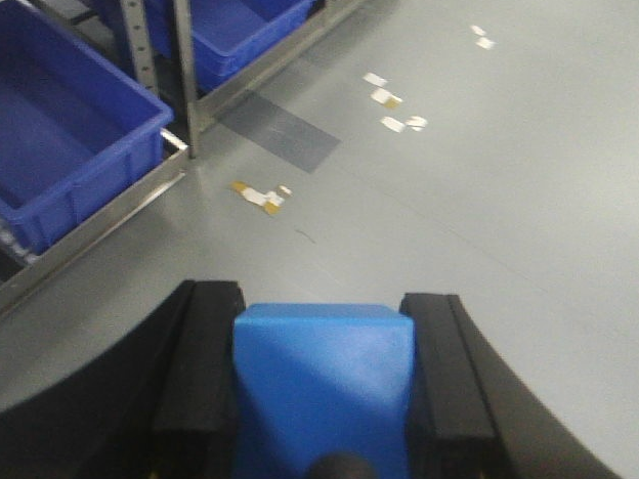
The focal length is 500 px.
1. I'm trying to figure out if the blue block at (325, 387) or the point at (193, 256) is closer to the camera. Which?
the blue block at (325, 387)
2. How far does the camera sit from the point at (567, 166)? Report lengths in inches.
63.2 inches
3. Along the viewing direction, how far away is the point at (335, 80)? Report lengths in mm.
1685 millimetres
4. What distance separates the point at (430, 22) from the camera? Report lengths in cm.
196.1 centimetres
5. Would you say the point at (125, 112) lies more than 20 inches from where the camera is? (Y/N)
Y
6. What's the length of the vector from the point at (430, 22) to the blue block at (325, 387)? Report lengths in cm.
209.9 centimetres
